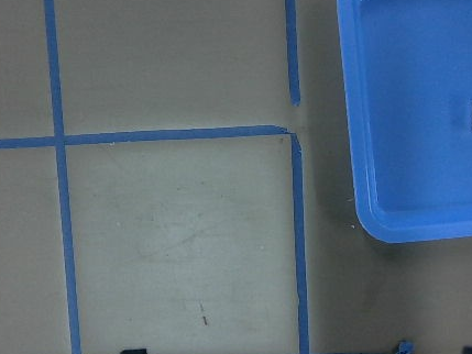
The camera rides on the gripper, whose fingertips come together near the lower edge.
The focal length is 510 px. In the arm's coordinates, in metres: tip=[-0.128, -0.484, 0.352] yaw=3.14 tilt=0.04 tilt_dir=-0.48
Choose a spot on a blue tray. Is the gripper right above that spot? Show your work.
Blue tray: pixel (457, 25)
Spot straight below the gripper: (294, 195)
Offset right in the picture ≈ 0.161 m
Offset up in the picture ≈ 0.167 m
Picture right, in the arm's axes = (cos(yaw), sin(yaw)) = (cos(3.14), sin(3.14)) = (-1.000, 0.002)
Picture up, in the arm's axes = (-sin(yaw), cos(yaw)) = (-0.002, -1.000)
Move = offset right × picture right + offset up × picture up = 0.161 × (-1.000, 0.002) + 0.167 × (-0.002, -1.000) = (-0.161, -0.167) m
Target = tip + move = (-0.128, -0.484) + (-0.161, -0.167) = (-0.289, -0.651) m
Distance to move = √((-0.161)² + (-0.167)²) = 0.232 m
Lined up (within 0.02 m)? 0.232 ≥ 0.02, so no
